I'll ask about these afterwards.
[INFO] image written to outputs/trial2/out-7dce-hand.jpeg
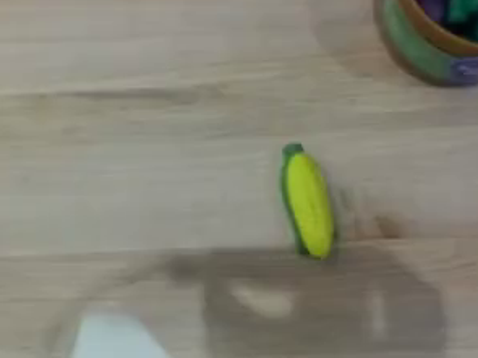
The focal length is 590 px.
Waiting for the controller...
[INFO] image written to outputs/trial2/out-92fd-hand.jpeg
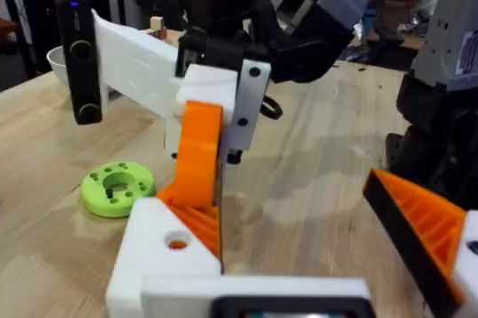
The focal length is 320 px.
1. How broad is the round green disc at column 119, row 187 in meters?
0.087 m
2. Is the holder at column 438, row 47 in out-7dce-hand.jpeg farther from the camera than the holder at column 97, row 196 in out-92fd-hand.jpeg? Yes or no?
Yes
